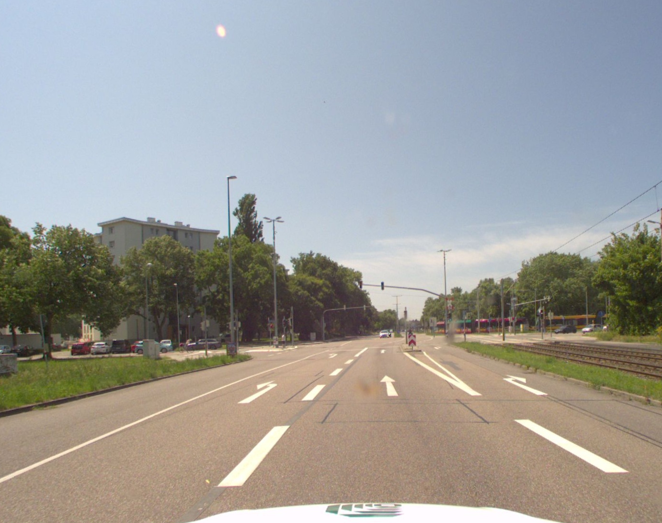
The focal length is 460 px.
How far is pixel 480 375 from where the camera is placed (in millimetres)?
15017

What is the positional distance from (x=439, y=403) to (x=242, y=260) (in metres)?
70.8

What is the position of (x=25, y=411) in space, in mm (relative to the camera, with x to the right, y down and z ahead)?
(-7498, 3685, 11509)

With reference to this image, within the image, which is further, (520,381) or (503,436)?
(520,381)

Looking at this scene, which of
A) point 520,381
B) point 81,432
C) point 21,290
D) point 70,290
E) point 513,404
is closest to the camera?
point 81,432

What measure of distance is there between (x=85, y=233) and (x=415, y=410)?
4088 cm

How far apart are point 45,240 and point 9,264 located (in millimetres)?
3084

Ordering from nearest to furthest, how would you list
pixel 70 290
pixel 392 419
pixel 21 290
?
pixel 392 419 → pixel 21 290 → pixel 70 290

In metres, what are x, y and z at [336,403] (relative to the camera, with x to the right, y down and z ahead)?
(0.12, 2.98, 9.56)

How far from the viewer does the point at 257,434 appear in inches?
273

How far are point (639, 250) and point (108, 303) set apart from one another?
4666cm

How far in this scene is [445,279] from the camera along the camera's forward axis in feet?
249

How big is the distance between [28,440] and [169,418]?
2289mm

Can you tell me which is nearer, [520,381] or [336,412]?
[336,412]

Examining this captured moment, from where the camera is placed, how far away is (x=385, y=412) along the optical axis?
8283 millimetres

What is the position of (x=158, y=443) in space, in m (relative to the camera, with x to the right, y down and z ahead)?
(-2.53, 2.66, 6.71)

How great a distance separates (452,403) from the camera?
358 inches

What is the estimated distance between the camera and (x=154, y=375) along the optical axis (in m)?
18.3

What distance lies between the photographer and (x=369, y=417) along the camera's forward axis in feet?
25.9

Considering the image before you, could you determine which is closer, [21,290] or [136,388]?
[136,388]

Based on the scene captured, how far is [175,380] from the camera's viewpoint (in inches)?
694

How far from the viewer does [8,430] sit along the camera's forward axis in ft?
29.4

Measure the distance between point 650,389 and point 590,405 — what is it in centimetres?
238
